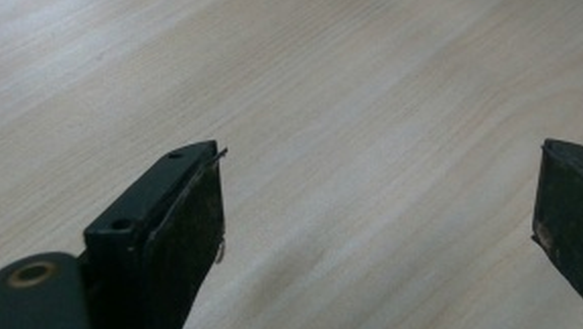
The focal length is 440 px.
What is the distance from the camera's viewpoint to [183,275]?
8.1 centimetres

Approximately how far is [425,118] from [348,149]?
2.8 cm

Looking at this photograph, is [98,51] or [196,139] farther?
[98,51]

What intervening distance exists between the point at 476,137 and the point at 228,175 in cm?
8.1

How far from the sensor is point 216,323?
0.124 meters

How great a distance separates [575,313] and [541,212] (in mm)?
43

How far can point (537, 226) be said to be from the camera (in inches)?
3.62

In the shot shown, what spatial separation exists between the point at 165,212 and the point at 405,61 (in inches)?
4.36

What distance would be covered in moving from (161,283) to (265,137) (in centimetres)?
8.2

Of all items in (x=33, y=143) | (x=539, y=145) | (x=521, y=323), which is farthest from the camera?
(x=33, y=143)

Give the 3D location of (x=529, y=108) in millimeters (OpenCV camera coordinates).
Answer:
(81, -19, 140)

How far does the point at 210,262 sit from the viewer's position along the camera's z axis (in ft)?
0.308

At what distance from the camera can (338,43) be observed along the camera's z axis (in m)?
0.163

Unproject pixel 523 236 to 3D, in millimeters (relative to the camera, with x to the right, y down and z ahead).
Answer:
(67, 21, 122)

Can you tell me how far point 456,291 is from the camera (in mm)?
118

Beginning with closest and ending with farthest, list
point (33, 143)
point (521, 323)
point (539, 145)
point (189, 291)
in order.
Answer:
point (189, 291), point (521, 323), point (539, 145), point (33, 143)

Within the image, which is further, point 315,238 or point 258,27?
point 258,27

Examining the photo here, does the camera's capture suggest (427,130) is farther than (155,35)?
No

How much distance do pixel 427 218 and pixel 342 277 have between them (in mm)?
30

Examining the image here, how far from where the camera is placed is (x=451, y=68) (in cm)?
15.2

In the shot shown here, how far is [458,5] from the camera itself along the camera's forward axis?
165mm

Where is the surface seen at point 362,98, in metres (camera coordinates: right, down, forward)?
(0.025, -0.023, 0.151)

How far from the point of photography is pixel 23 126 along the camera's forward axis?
0.537 ft
